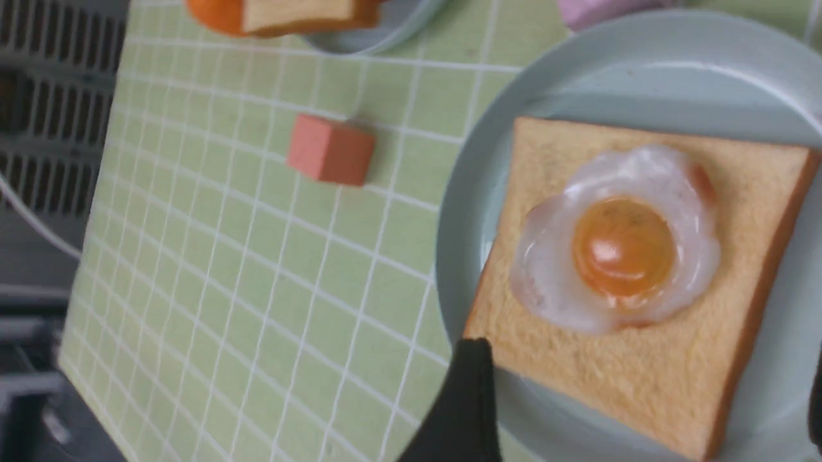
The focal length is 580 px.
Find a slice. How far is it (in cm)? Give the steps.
Position in the image: (655, 374)
Opposite edges: (578, 399), (670, 134)
Size in pixels = sqrt((670 - 578)^2 + (399 - 134)^2) = 281 px
True size: about 11.1 cm
Distance = focal length * true size / size in pixels = 580 * 11.1 / 281 = 22.9 cm
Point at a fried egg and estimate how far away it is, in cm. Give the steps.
Position in the image: (618, 255)
Opposite edges: (515, 256), (715, 225)
Size in pixels = sqrt((715 - 515)^2 + (256 - 225)^2) = 202 px
True size: about 7.9 cm
Distance = focal length * true size / size in pixels = 580 * 7.9 / 202 = 22.7 cm
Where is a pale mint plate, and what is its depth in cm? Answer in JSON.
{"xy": [697, 72], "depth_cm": 22.7}
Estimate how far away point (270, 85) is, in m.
0.447
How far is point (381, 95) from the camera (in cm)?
35.9
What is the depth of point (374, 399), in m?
0.350
